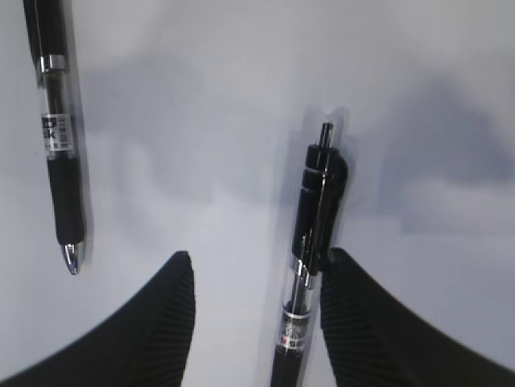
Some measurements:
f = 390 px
Query: Determine the axial distance between the fingertips and the pen @ (43, 14). Use inches. No need to be exact.
Result: about 3 in
Query: Must the jaws be moved left so they line up with the pen @ (43, 14)? Reply YES or NO.
Result: YES
Query: Along the gripper frame's vertical axis, how far is the pen @ (43, 14) from where the gripper points, in inches? No need to be exact.
Result: 3 in up
